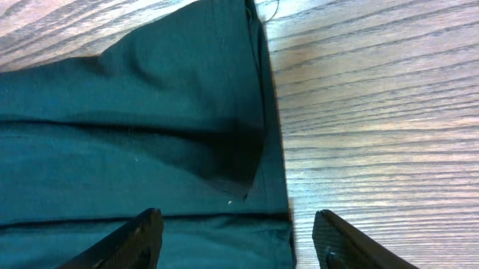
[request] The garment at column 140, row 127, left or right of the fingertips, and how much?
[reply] It comes to 7.6 cm to the left.
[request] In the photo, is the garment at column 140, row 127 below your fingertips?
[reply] No.
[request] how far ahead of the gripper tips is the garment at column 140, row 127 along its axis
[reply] 10.2 cm ahead.
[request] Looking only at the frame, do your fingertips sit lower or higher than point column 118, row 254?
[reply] In the frame, the fingertips appear higher than point column 118, row 254.
